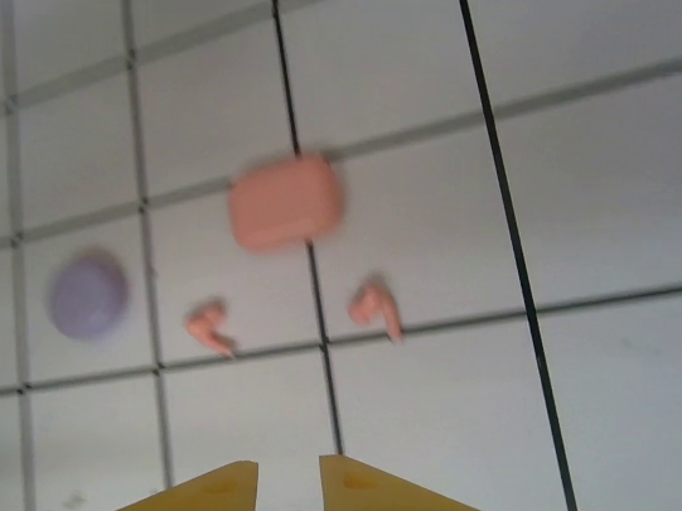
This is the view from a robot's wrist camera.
Is the claim 'the round purple disc seen at (87, 297) is not on the right side of the photo' correct?

yes

Suppose I mirror this picture across its horizontal axis. Would the round purple disc seen at (87, 297) then appear on the left or right?

left

